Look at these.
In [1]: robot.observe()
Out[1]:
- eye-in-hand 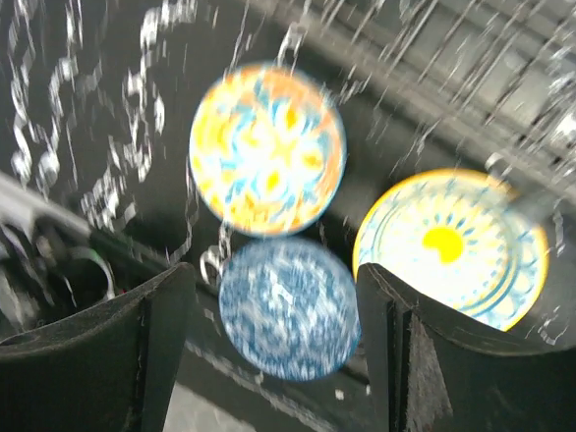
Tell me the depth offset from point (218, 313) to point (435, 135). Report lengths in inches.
-3.9 inches

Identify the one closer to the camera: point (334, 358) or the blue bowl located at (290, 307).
Point (334, 358)

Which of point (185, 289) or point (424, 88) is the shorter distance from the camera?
Point (185, 289)

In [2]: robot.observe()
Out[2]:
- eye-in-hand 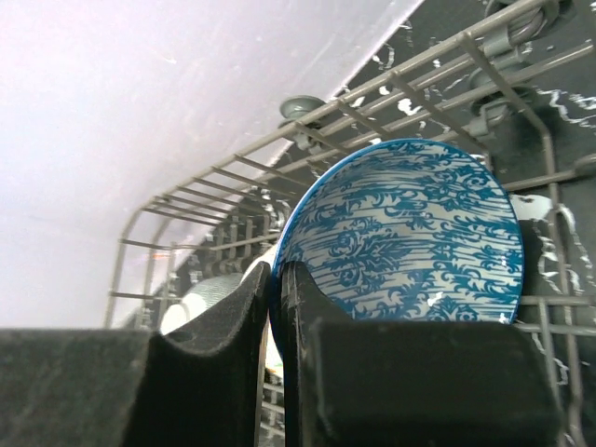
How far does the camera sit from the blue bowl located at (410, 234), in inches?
7.2 inches

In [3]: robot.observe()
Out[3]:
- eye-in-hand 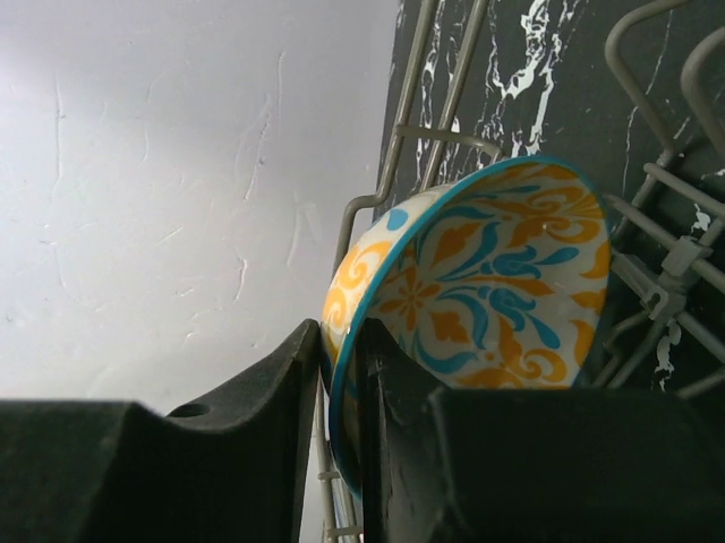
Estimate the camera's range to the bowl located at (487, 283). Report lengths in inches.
6.8 inches

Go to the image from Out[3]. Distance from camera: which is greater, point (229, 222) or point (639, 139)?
Point (229, 222)

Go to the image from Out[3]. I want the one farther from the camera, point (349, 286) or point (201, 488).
Point (349, 286)

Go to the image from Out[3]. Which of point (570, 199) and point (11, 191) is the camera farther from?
Point (11, 191)

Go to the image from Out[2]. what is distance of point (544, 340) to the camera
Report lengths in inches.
6.6 inches

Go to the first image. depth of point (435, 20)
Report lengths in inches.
11.0 inches

